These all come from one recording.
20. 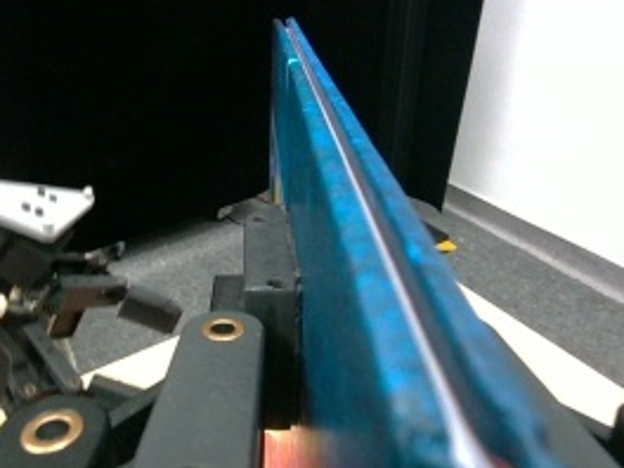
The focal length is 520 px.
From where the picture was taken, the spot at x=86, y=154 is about 1.30 meters away.
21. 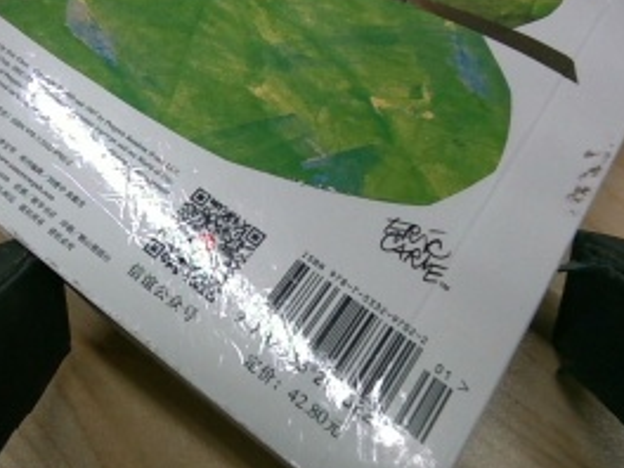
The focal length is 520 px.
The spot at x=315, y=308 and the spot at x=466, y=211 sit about 0.03 meters from each other.
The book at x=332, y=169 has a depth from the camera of 0.09 meters.
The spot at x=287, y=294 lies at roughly 0.08 meters from the camera.
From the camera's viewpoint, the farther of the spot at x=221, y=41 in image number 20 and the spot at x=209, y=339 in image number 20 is the spot at x=221, y=41 in image number 20.
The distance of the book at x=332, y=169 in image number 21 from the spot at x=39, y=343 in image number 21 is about 0.06 meters.
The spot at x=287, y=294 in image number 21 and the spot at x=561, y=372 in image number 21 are 0.05 meters apart.
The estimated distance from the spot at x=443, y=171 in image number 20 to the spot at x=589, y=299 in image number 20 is 0.53 meters.
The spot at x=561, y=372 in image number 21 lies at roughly 0.10 meters from the camera.
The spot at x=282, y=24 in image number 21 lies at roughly 0.10 meters from the camera.
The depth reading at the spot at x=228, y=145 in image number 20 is 1.58 meters.
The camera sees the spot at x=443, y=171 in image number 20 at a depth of 1.60 meters.
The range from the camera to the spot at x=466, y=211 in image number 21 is 0.09 meters.
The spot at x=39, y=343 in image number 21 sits 0.07 meters from the camera.
